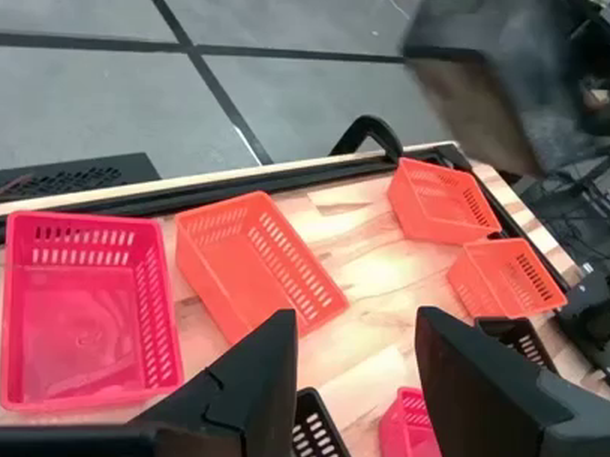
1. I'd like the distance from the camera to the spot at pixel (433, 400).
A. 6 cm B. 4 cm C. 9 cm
C. 9 cm
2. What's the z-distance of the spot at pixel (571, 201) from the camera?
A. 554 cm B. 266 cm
B. 266 cm
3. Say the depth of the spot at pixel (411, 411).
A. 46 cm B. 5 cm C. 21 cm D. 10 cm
A. 46 cm
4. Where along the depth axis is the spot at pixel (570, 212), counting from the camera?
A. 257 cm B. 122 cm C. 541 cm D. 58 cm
A. 257 cm
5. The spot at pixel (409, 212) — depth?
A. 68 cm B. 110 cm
A. 68 cm
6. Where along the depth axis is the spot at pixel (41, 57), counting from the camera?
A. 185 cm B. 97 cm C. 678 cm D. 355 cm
A. 185 cm
